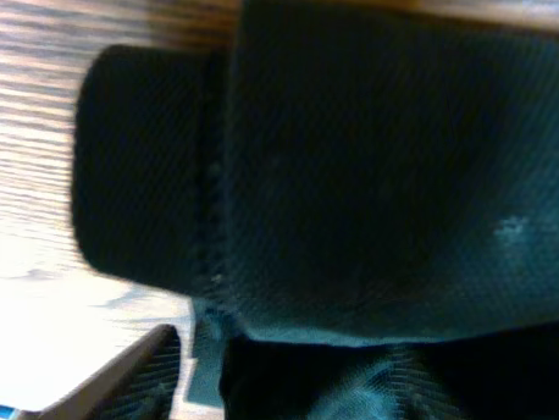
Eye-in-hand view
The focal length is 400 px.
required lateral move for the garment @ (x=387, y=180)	Right
